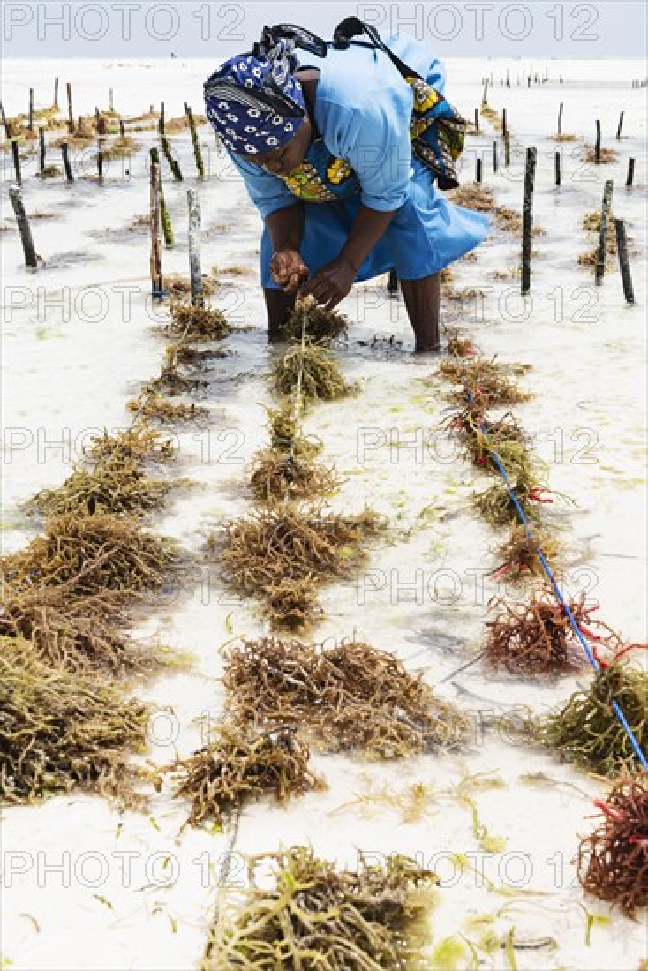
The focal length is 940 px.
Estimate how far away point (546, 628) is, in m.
2.85
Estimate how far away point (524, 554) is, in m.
3.30
